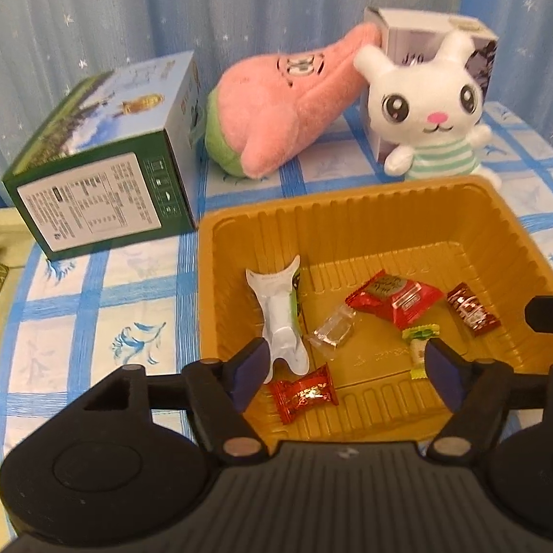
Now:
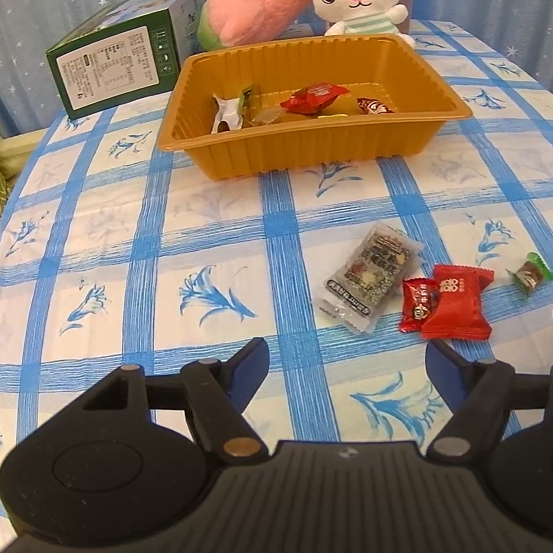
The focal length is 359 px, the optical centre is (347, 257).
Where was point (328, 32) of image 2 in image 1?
[392, 162]
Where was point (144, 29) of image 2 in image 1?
[132, 157]
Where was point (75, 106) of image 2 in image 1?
[53, 247]
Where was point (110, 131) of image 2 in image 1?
[106, 304]
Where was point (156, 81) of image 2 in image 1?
[157, 225]
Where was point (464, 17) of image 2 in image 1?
[513, 93]
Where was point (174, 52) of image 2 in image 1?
[179, 189]
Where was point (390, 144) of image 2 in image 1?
hidden
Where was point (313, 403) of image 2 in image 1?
out of view
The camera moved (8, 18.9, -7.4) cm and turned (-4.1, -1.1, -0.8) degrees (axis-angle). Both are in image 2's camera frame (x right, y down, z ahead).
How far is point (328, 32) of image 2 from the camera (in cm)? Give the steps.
Match in image 1: (392, 162)
Lens distortion: too large to triangulate
Depth by eye ~ 42.7 cm
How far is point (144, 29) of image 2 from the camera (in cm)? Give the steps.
Match in image 1: (132, 157)
Lens distortion: too large to triangulate
Depth by eye ~ 34.4 cm
